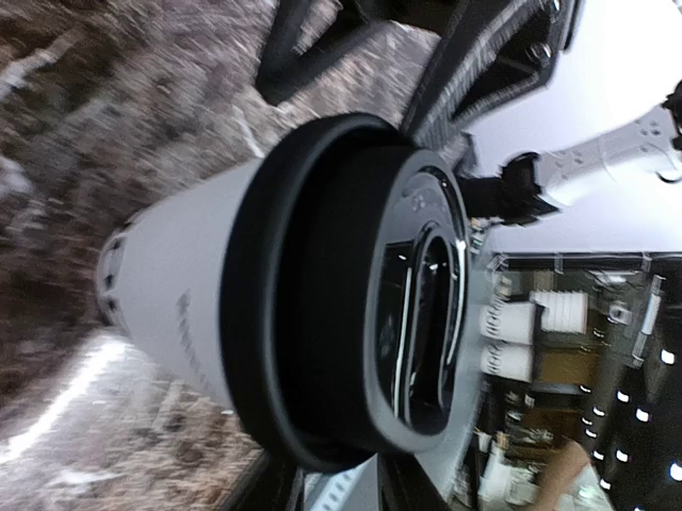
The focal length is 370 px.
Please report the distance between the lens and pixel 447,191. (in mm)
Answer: 97 millimetres
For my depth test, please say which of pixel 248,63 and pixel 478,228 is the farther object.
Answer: pixel 478,228
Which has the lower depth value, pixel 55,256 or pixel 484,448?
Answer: pixel 55,256
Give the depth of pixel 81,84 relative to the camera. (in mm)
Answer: 116 millimetres
